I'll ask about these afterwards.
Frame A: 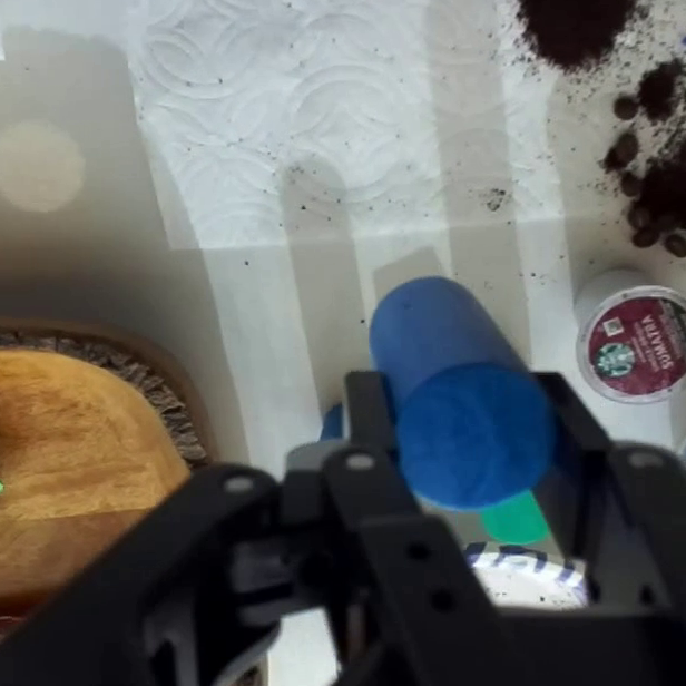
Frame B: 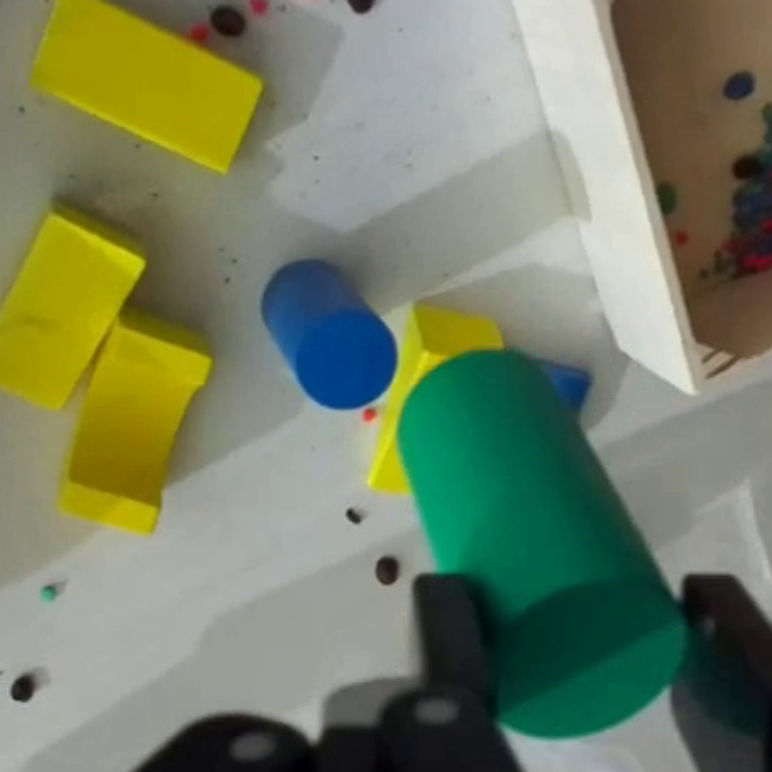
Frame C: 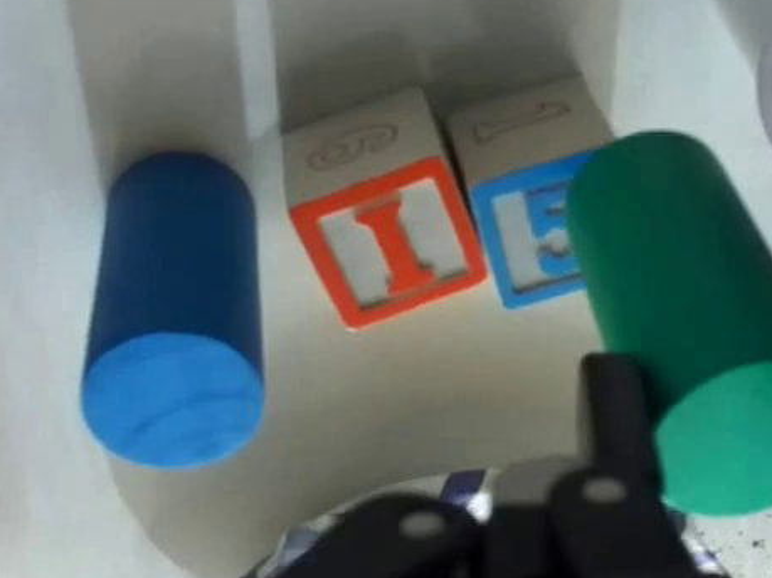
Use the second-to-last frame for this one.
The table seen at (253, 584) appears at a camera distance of 43 cm.
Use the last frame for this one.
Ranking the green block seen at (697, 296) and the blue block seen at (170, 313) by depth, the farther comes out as the blue block.
